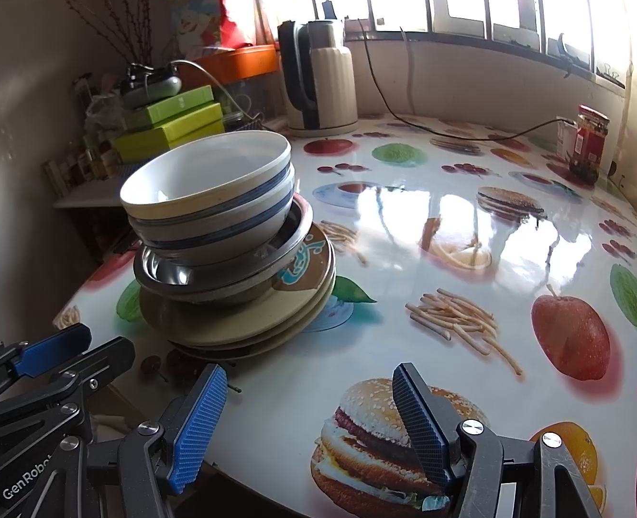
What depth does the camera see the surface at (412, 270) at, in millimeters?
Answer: 228
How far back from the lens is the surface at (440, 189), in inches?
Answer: 13
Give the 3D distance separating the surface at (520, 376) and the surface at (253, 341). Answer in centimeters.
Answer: 17
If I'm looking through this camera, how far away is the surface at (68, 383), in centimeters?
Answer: 8
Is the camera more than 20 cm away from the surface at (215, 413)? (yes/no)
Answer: No.
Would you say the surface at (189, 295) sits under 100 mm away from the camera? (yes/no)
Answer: No.
